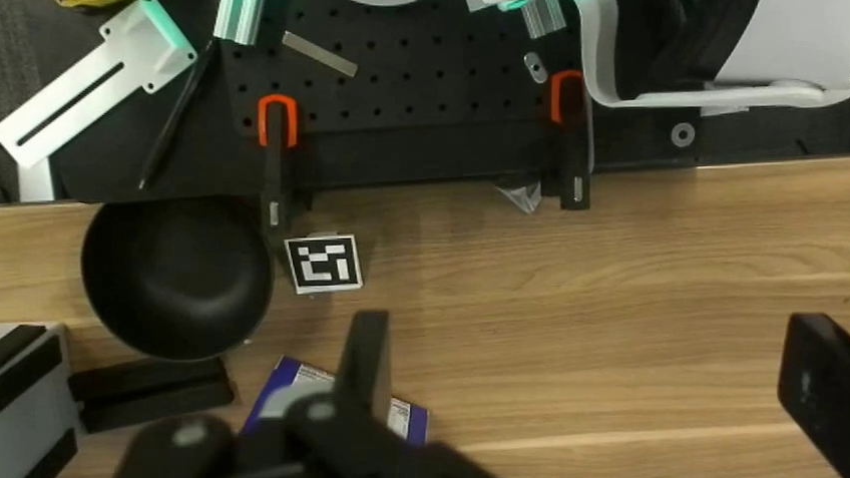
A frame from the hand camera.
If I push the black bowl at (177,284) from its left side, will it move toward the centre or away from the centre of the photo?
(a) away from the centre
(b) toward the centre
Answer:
(b)
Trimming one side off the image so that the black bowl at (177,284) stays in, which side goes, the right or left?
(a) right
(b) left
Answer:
(a)
